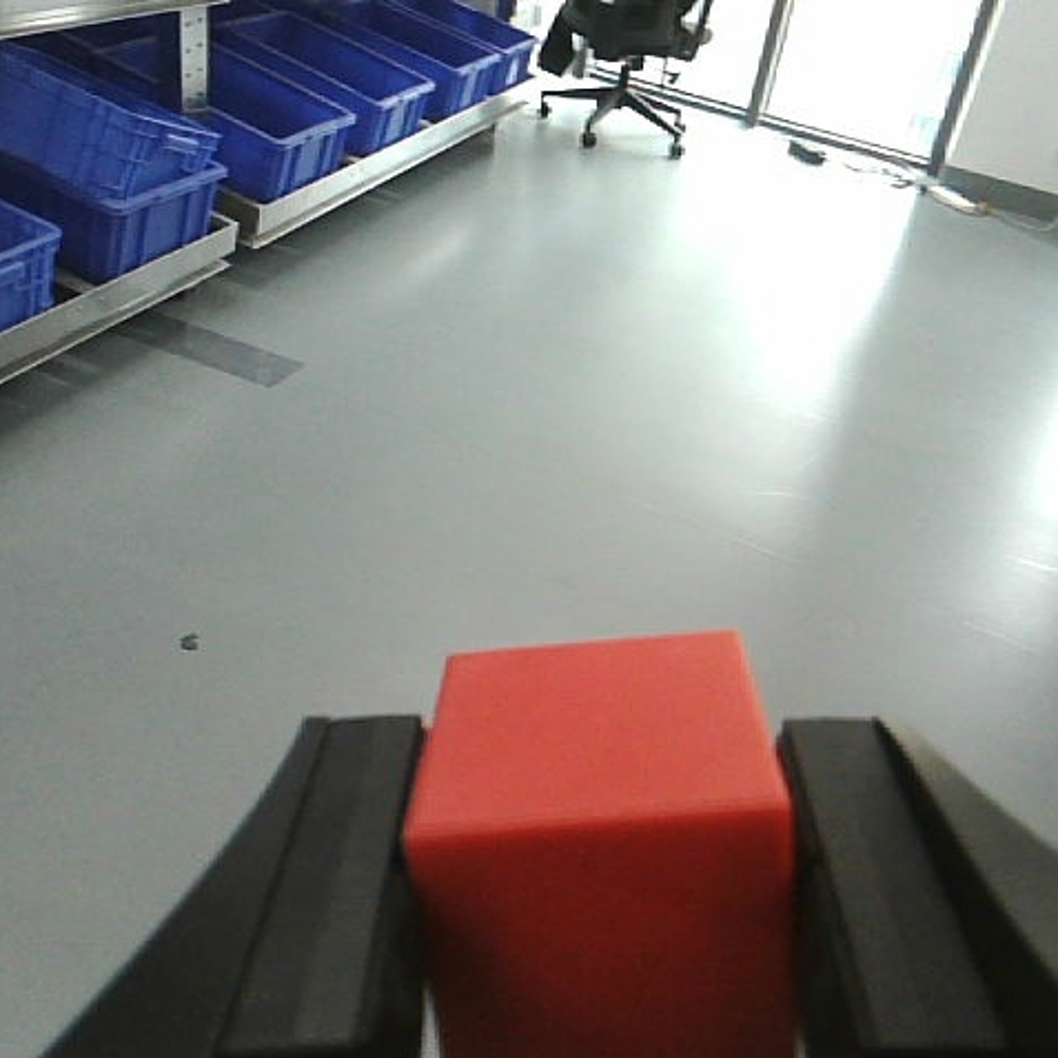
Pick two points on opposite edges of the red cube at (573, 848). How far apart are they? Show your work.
Physical size ≈ 3.2 cm
Edges: (407, 848), (792, 848)
Size in pixels = 792 − 407 = 385 px
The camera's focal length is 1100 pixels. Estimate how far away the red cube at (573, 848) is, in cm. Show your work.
Distance = focal length × physical size / size in pixels = 1100 × 3.2 / 385 = 9.1 cm
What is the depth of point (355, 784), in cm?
10.0
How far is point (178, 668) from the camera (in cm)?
154.3
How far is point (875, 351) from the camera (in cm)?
297.8
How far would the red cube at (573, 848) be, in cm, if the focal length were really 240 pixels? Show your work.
Distance = focal length × physical size / size in pixels = 240 × 3.2 / 385 = 2.0 cm
